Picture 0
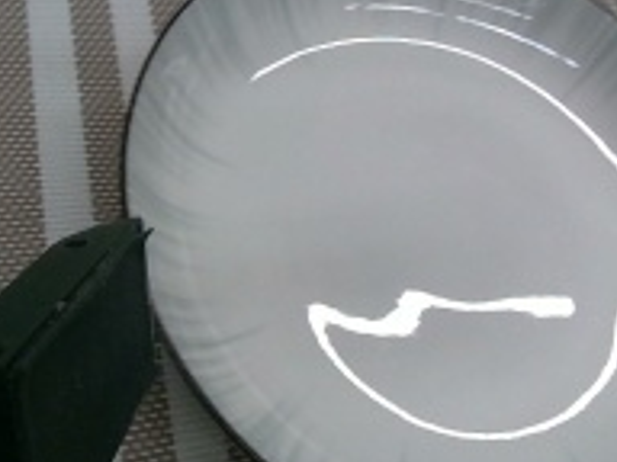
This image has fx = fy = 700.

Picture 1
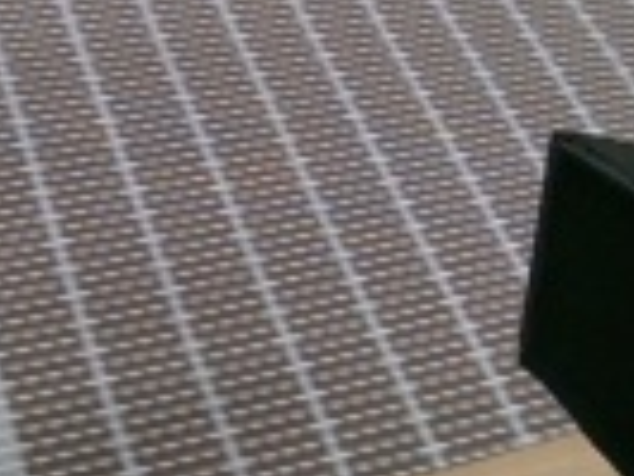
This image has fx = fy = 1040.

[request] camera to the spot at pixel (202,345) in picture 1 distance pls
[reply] Roughly 0.134 metres
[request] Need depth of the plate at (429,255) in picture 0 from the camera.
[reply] Roughly 0.195 metres
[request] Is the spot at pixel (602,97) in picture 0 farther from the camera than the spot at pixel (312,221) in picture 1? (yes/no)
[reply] Yes
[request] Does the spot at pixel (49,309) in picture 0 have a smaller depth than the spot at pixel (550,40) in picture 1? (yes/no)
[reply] Yes
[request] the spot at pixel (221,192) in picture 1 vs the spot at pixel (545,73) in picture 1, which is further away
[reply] The spot at pixel (545,73) in picture 1
